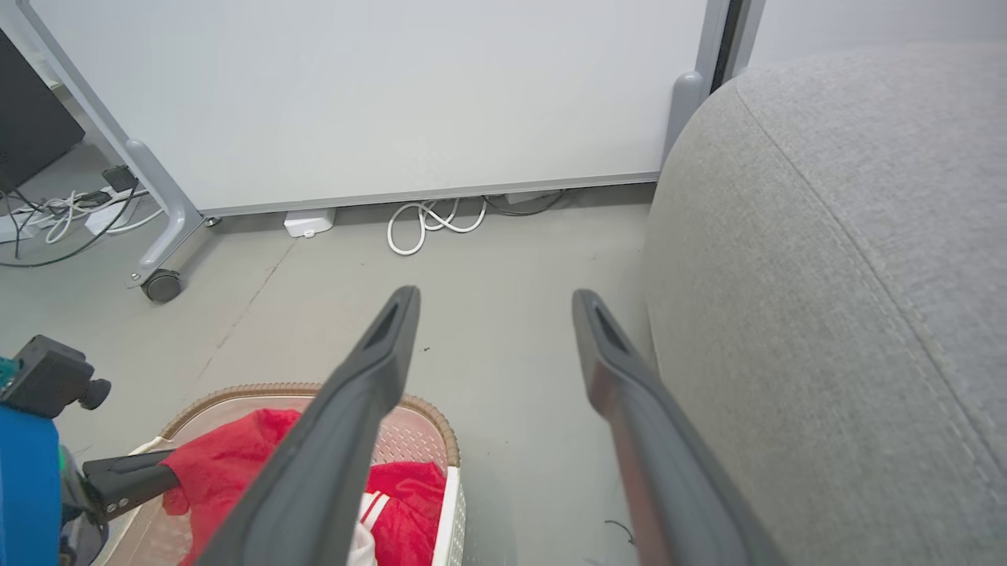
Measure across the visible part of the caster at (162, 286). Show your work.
Physical size ≈ 6.7 cm
Endpoints: (150, 299), (176, 272)
Apparent size = √((176 - 150)² + (299 - 272)²) = 37 px
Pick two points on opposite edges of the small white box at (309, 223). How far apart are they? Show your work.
Physical size ≈ 9.8 cm
Endpoints: (285, 225), (333, 222)
Apparent size = √((333 - 285)² + (225 - 222)²) = 48 px
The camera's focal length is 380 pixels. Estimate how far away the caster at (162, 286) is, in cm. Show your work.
Depth = focal length × physical size / apparent size = 380 × 6.7 / 37 = 68.8 cm
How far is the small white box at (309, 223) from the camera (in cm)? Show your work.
Depth = focal length × physical size / apparent size = 380 × 9.8 / 48 = 77.6 cm
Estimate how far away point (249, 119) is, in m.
0.639
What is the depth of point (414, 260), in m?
0.708
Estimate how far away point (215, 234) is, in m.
0.865
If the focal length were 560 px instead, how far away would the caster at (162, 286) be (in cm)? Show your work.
Depth = focal length × physical size / apparent size = 560 × 6.7 / 37 = 101.4 cm
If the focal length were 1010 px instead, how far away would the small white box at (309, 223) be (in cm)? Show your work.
Depth = focal length × physical size / apparent size = 1010 × 9.8 / 48 = 206.2 cm
